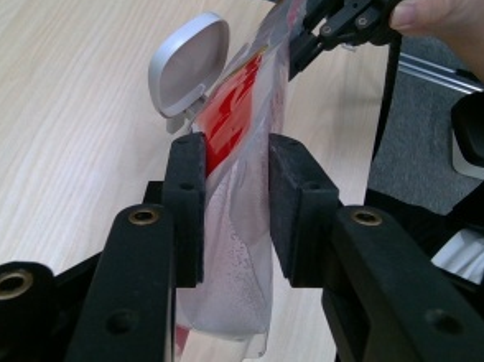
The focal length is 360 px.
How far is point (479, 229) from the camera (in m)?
0.441
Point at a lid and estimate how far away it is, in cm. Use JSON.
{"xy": [188, 61], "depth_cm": 26.2}
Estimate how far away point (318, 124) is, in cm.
42.7
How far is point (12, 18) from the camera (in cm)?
45.5
